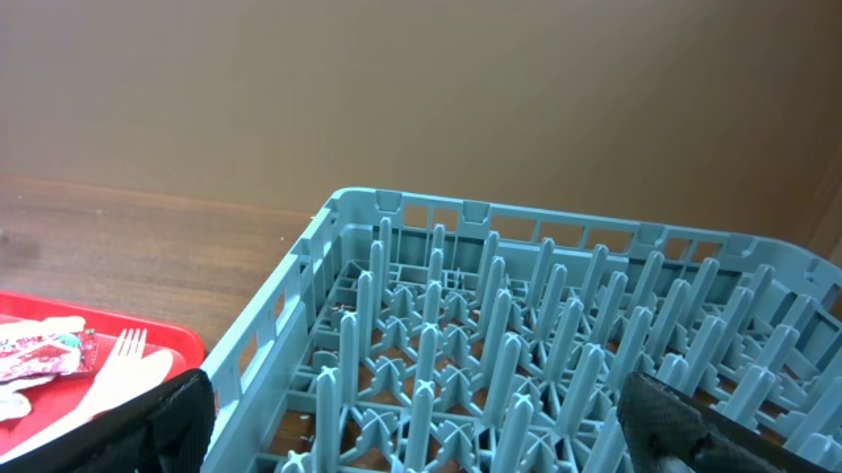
Query: how to center the jaws on the red tray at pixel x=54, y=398? left or right, up or down, how much
Result: Left: 257 mm; down: 158 mm
Query: What is the depth gap between the gripper fingertips and the red tray, along the approach direction only?
Result: 150 mm
